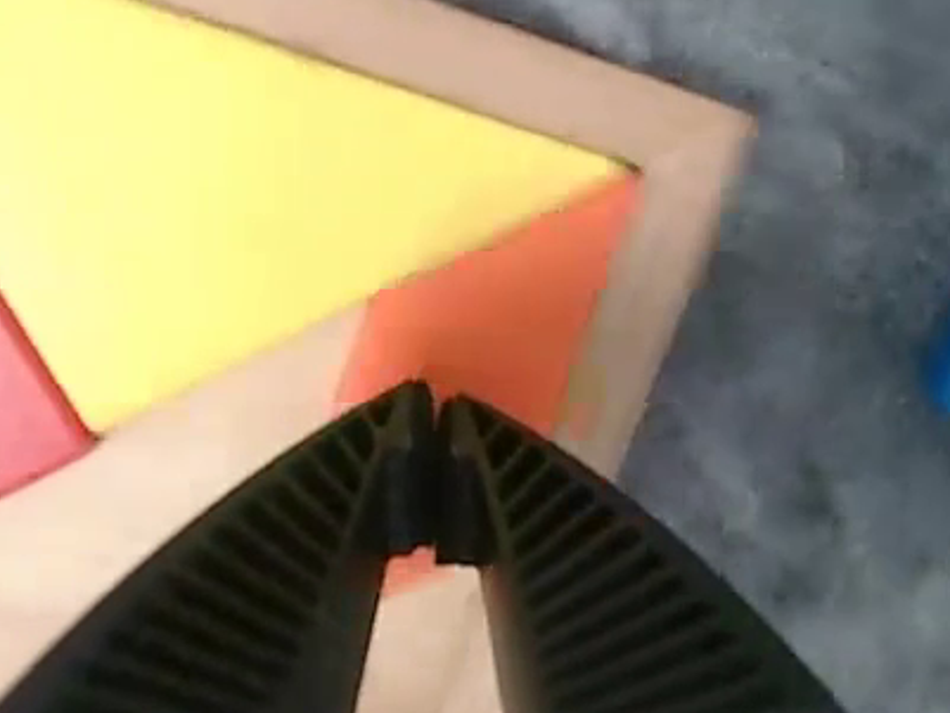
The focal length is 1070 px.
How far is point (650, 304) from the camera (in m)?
0.135
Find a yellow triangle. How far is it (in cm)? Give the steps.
Position in the image: (174, 190)
Edge pixels: (63, 384), (187, 19)
Apparent size = √((187 − 63)² + (384 − 19)²) = 385 px
True size ≈ 4.8 cm
Depth = focal length × true size / apparent size = 1070 × 4.8 / 385 = 13.3 cm
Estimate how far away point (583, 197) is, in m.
0.133
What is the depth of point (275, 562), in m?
0.097
